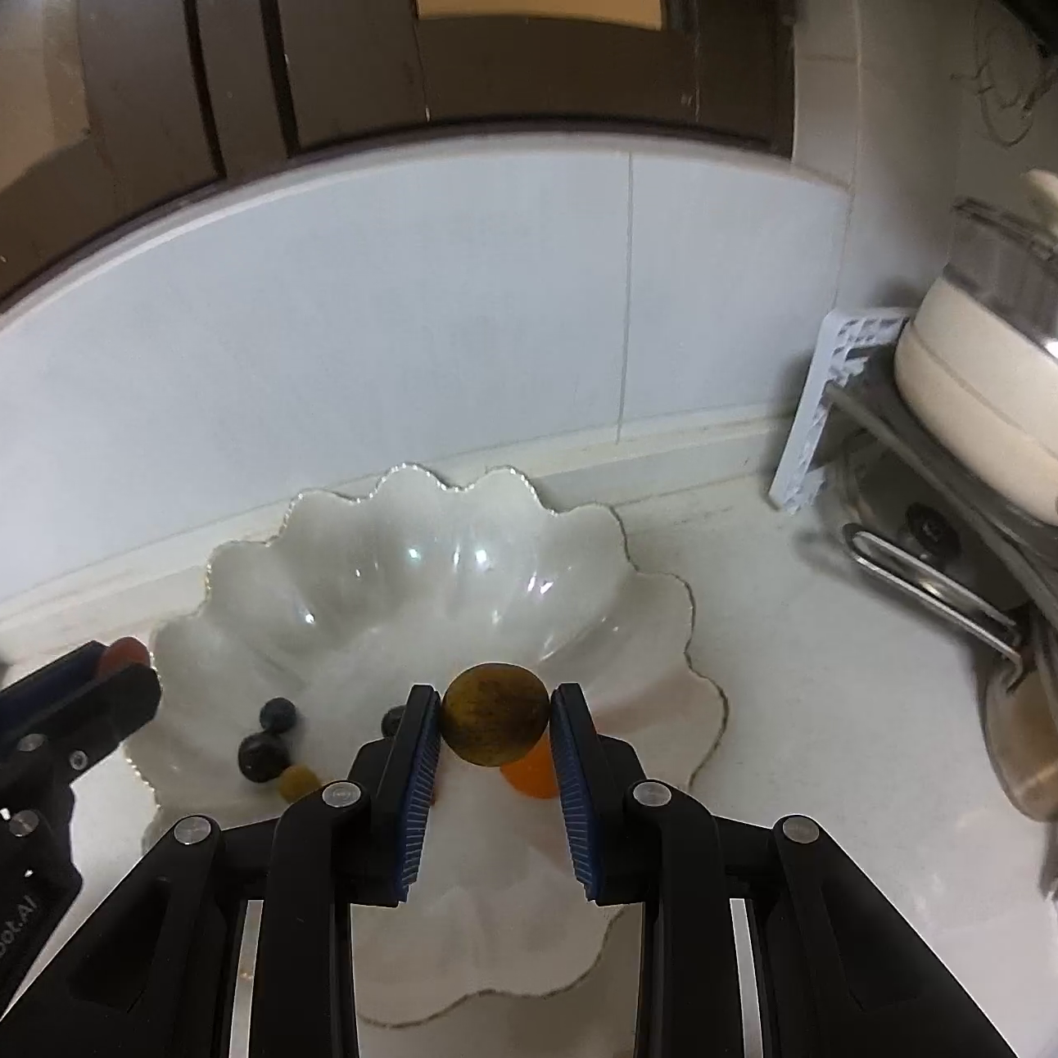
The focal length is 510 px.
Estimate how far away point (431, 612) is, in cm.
30.4
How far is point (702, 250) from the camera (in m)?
0.244
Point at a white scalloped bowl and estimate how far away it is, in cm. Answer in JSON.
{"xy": [416, 581], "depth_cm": 30.7}
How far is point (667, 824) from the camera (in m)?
0.069
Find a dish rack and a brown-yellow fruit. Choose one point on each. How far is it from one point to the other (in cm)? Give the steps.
Dish rack: pixel (857, 375), depth ≈ 24.5 cm
Brown-yellow fruit: pixel (494, 715), depth ≈ 11.4 cm
Offset across the image ≈ 27.8 cm
Depth offset = 24.5 - 11.4 = 13.1 cm
Distance = √(offset across the image² + depth offset²) = √(27.8² + 13.1²) = 30.7 cm
